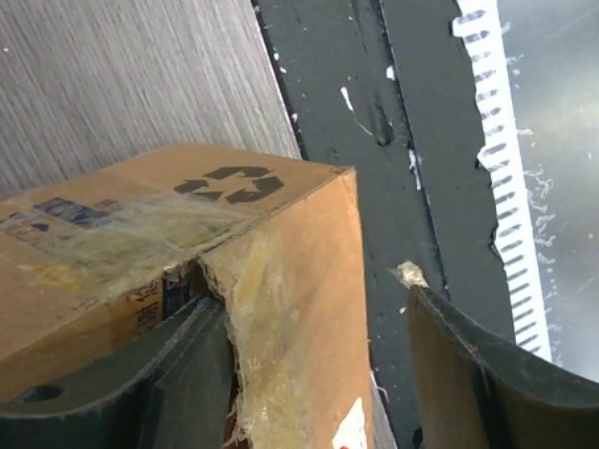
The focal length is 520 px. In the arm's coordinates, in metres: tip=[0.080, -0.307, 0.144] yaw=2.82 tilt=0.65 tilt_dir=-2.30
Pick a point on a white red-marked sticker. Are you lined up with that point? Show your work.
White red-marked sticker: pixel (351, 437)
Going straight down, the gripper lands at: (309, 275)
Gap right in the picture ~ 0.016 m
Gap up in the picture ~ -0.066 m
Picture right, in the arm's axes = (cos(yaw), sin(yaw)) = (cos(2.82), sin(2.82)) = (-0.949, 0.316)
Picture up, in the arm's axes = (-sin(yaw), cos(yaw)) = (-0.316, -0.949)
Move = gap right * picture right + gap up * picture up = 0.016 * (-0.949, 0.316) + (-0.066) * (-0.316, -0.949) = (0.006, 0.068) m
New position = tip + move = (0.080, -0.307) + (0.006, 0.068) = (0.086, -0.239) m
Distance to move = sqrt(0.006**2 + 0.068**2) = 0.068 m
Lined up (within 0.02 m)? 0.068 >= 0.02, so no
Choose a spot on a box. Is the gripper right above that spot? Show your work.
Box: pixel (49, 277)
Going straight down, the gripper lands at: (309, 275)
Gap right in the picture ~ -0.072 m
Gap up in the picture ~ 0.010 m
Picture right, in the arm's axes = (cos(yaw), sin(yaw)) = (cos(2.82), sin(2.82)) = (-0.949, 0.316)
Picture up, in the arm's axes = (-sin(yaw), cos(yaw)) = (-0.316, -0.949)
Move = gap right * picture right + gap up * picture up = -0.072 * (-0.949, 0.316) + 0.010 * (-0.316, -0.949) = (0.065, -0.032) m
New position = tip + move = (0.080, -0.307) + (0.065, -0.032) = (0.145, -0.339) m
Distance to move = sqrt(0.065**2 + (-0.032)**2) = 0.072 m
Lined up (within 0.02 m)? 0.072 >= 0.02, so no
